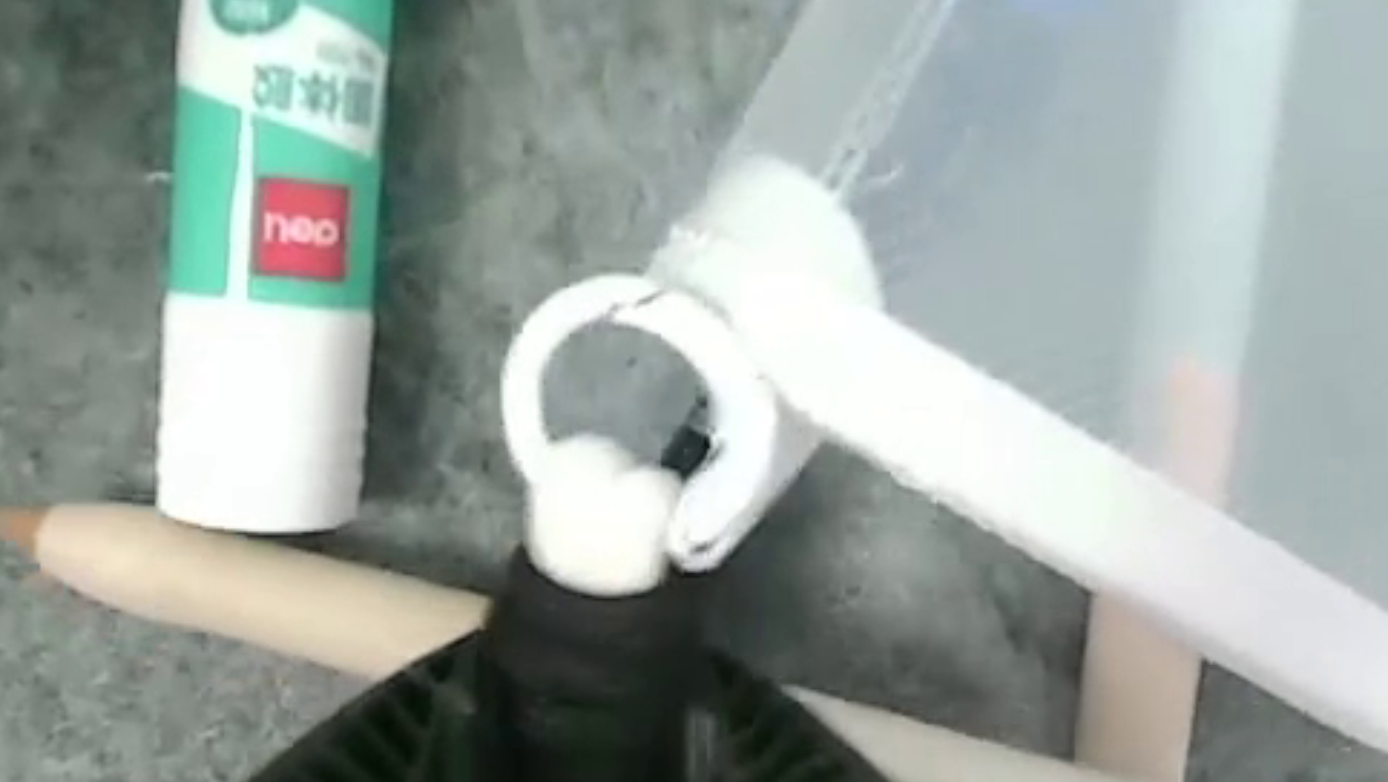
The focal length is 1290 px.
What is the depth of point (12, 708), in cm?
14.4
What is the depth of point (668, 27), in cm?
13.8
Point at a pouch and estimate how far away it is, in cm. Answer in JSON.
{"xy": [1191, 159], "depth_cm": 14.5}
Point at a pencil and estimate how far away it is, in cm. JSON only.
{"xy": [245, 585], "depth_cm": 13.5}
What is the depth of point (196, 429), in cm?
12.5
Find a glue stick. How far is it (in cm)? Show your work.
Pixel: (285, 159)
Endpoints: (173, 149), (376, 160)
Apparent size = √((376 - 173)² + (160 - 149)²) = 203 px
True size ≈ 1.9 cm
Distance = focal length · true size / apparent size = 1290 · 1.9 / 203 = 12.1 cm
